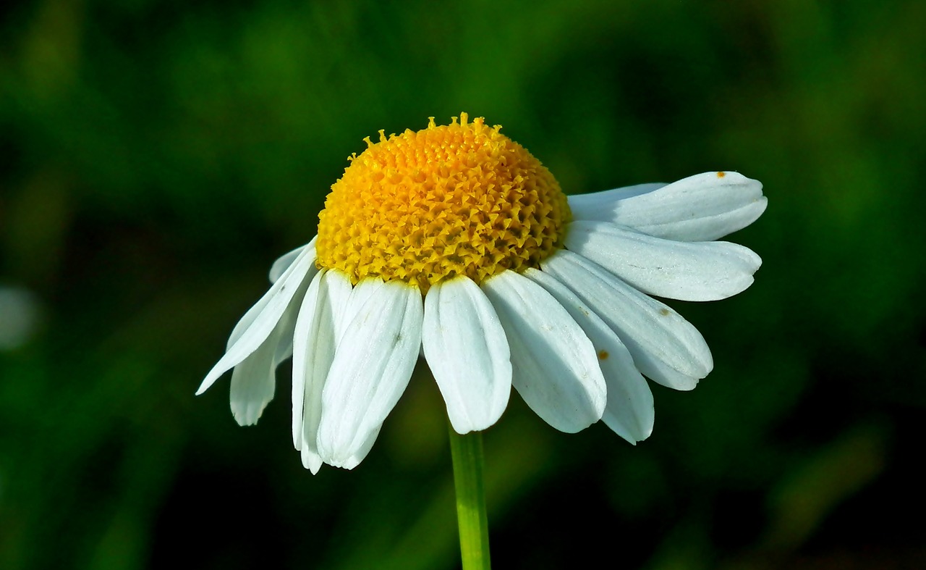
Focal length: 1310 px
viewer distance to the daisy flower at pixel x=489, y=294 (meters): 0.05
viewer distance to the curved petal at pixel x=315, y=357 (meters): 0.05
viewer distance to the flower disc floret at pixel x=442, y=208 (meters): 0.05
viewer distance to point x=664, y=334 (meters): 0.05
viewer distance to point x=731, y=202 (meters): 0.05
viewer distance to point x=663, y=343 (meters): 0.05
